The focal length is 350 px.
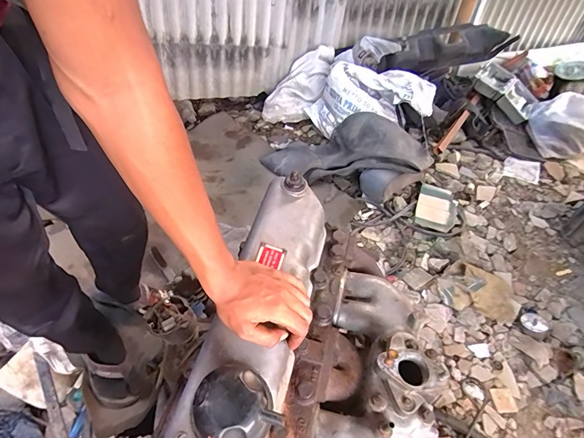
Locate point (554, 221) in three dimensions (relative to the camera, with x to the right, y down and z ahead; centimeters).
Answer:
(104.4, 1.0, 145.4)

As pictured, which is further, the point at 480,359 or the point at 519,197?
the point at 519,197

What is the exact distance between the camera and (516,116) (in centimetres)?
180.4

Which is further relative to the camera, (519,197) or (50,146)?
(519,197)

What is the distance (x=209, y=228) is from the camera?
1.195 ft

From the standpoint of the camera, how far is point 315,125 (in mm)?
1809

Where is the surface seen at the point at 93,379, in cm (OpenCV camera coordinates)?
(-54.8, 44.3, 93.7)

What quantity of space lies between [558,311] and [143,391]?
51.66 inches

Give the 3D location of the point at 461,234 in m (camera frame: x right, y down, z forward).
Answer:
(0.653, 0.062, 1.396)

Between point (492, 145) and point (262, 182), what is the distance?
120.6cm

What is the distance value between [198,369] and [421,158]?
1.34 m

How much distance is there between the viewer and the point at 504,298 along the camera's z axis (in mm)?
1180

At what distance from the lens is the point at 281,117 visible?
71.69 inches

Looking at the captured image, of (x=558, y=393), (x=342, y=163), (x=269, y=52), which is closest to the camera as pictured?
(x=558, y=393)

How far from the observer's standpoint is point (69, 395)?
36.52 inches

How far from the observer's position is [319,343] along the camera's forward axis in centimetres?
50.4

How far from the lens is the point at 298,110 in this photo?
1.88 meters

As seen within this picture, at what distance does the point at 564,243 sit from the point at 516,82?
1.06m

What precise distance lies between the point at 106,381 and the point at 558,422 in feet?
4.00

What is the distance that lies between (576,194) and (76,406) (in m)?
1.99

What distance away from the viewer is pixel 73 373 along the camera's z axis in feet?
3.15

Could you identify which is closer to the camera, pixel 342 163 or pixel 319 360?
pixel 319 360

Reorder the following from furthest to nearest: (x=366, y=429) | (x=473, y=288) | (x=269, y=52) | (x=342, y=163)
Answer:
(x=269, y=52), (x=342, y=163), (x=473, y=288), (x=366, y=429)
